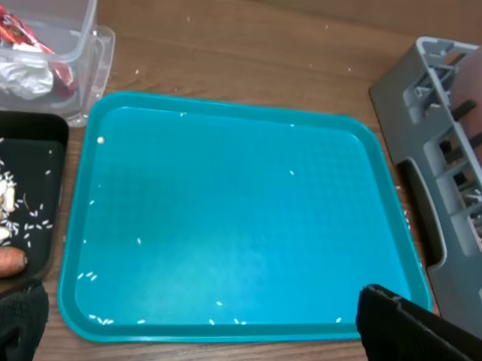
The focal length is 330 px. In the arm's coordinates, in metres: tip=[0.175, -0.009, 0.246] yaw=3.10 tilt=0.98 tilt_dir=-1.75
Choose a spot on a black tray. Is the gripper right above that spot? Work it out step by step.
Black tray: pixel (34, 133)
Going straight down, the gripper lands at: (150, 340)
Gap right in the image ≈ -0.153 m
Gap up in the image ≈ 0.217 m
Image right, in the arm's axes = (cos(yaw), sin(yaw)) = (cos(3.10), sin(3.10)) = (-0.999, 0.042)
Image up, in the arm's axes = (-sin(yaw), cos(yaw)) = (-0.042, -0.999)
Move = gap right × image right + gap up × image up = -0.153 × (-0.999, 0.042) + 0.217 × (-0.042, -0.999) = (0.144, -0.223) m
Goal = tip + move = (0.175, -0.009) + (0.144, -0.223) = (0.319, -0.232) m
Length of the move = √(0.144² + (-0.223)²) = 0.265 m
Lined up (within 0.02 m)? 0.265 ≥ 0.02, so no
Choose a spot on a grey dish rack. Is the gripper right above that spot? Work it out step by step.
Grey dish rack: pixel (471, 220)
Going straight down, the gripper lands at: (150, 340)
Gap right in the image ≈ 0.353 m
Gap up in the image ≈ 0.126 m
Image right, in the arm's axes = (cos(yaw), sin(yaw)) = (cos(3.10), sin(3.10)) = (-0.999, 0.042)
Image up, in the arm's axes = (-sin(yaw), cos(yaw)) = (-0.042, -0.999)
Move = gap right × image right + gap up × image up = 0.353 × (-0.999, 0.042) + 0.126 × (-0.042, -0.999) = (-0.358, -0.111) m
Goal = tip + move = (0.175, -0.009) + (-0.358, -0.111) = (-0.183, -0.120) m
Length of the move = √((-0.358)² + (-0.111)²) = 0.375 m
Lined up (within 0.02 m)? 0.375 ≥ 0.02, so no
